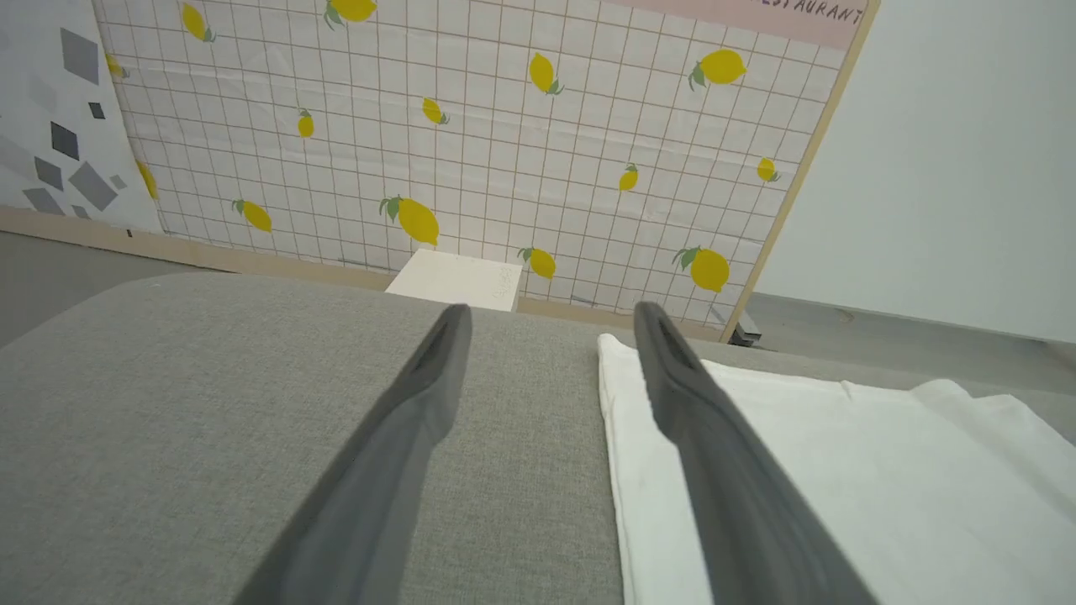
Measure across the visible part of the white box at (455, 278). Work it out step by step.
Real size ~ 22.8 cm
Edge pixels: (401, 269), (517, 290)
Size in pixels = sqrt((517 - 401)**2 + (290 - 269)**2) = 118 px
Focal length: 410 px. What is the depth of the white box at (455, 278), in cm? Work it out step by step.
Depth = focal length * real size / size in pixels = 410 * 22.8 / 118 = 79.2 cm
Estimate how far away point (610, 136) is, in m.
0.724
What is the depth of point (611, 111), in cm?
70.2
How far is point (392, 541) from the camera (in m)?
0.064
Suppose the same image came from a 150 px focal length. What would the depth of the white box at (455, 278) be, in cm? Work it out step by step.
Depth = focal length * real size / size in pixels = 150 * 22.8 / 118 = 29.0 cm
